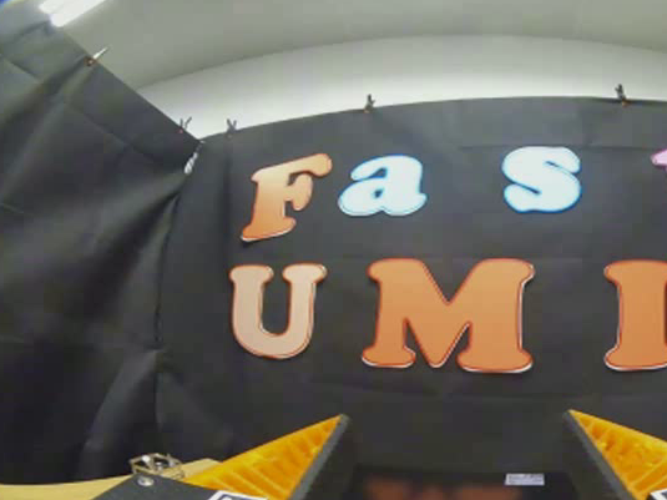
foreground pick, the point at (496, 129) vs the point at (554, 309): the point at (554, 309)
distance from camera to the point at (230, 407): 101.4 centimetres
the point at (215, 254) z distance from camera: 121.0 centimetres
